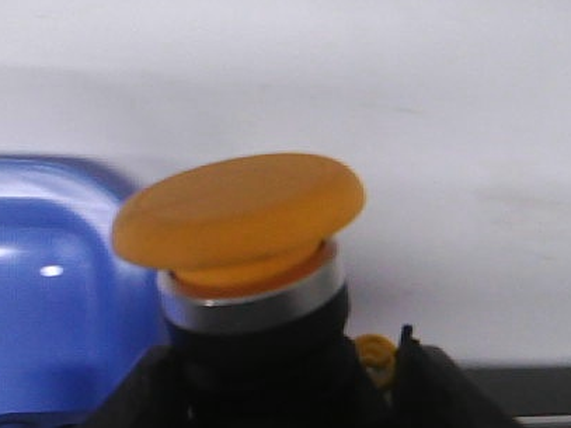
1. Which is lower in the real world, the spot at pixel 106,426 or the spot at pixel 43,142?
The spot at pixel 43,142.
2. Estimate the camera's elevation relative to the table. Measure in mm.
251 millimetres.
